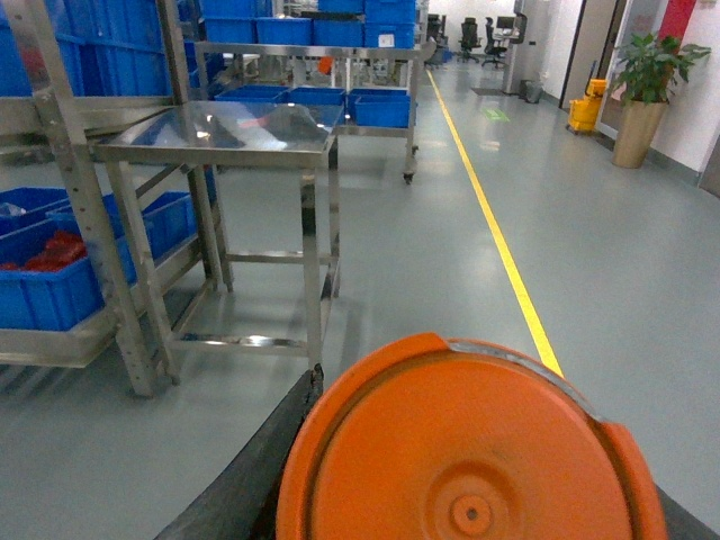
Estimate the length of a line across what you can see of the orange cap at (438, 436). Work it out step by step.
Physical span ~ 5.1 cm
Edge pixels: (297, 436), (631, 436)
Apparent span = 631 - 297 = 334 px
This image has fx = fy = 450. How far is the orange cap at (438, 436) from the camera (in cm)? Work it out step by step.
Distance = focal length * physical span / apparent span = 450 * 5.1 / 334 = 6.9 cm
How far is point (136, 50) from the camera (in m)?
1.382
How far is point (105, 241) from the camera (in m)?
1.141
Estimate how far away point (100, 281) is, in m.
1.193
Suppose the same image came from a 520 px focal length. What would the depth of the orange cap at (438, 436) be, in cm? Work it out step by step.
Distance = focal length * physical span / apparent span = 520 * 5.1 / 334 = 7.9 cm
